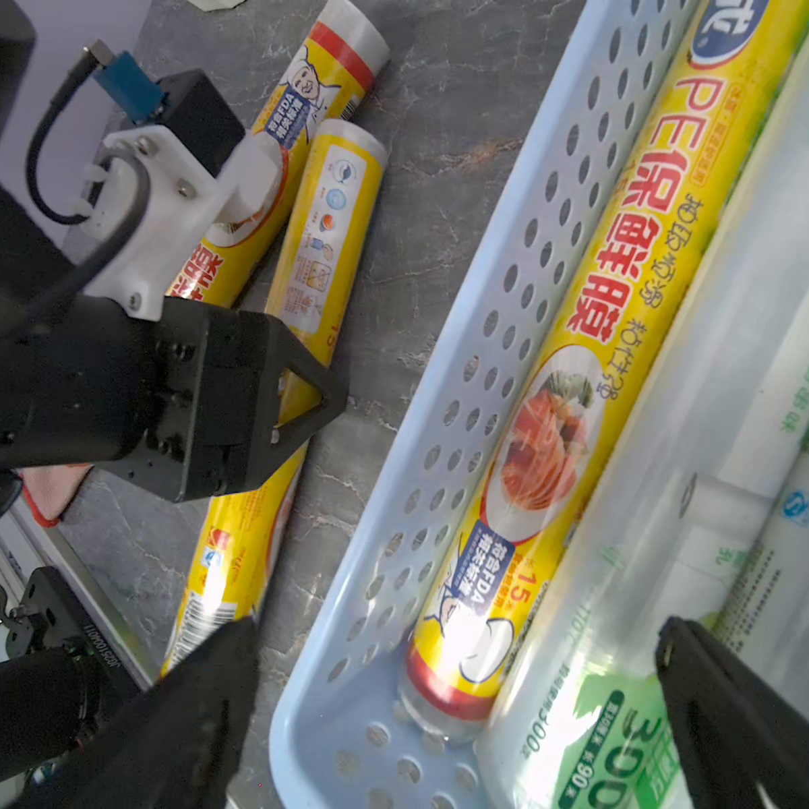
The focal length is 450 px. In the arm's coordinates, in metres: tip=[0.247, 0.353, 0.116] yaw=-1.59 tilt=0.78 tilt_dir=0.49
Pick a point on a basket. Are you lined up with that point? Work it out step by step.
Basket: pixel (354, 754)
Going straight down, the gripper lands at: (542, 591)
Error right in the image ~ -0.056 m
Error up in the image ~ -0.047 m
Image right, in the arm's axes = (cos(yaw), sin(yaw)) = (cos(-1.59), sin(-1.59)) = (-0.019, -1.000)
Image up, in the arm's axes = (-sin(yaw), cos(yaw)) = (1.000, -0.019)
Move = error right * image right + error up * image up = -0.056 * (-0.019, -1.000) + (-0.047) * (1.000, -0.019) = (-0.046, 0.057) m
Target = tip + move = (0.247, 0.353) + (-0.046, 0.057) = (0.201, 0.410) m
Distance to move = sqrt((-0.046)**2 + 0.057**2) = 0.073 m
Lined up (within 0.02 m)? 0.073 >= 0.02, so no
